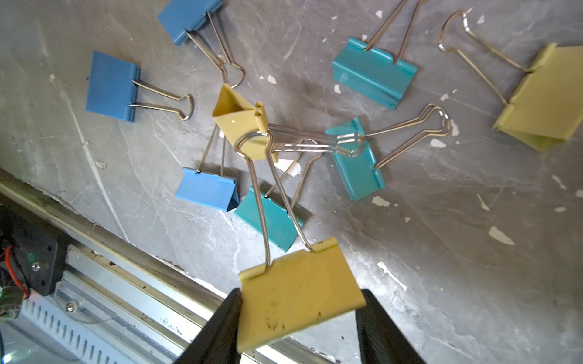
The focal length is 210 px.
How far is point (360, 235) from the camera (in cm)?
15.9
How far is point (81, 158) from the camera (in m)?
0.22
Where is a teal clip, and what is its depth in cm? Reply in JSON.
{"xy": [377, 73], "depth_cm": 13.7}
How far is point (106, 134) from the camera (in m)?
0.21
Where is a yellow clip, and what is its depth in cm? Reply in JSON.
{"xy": [306, 290], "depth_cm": 8.8}
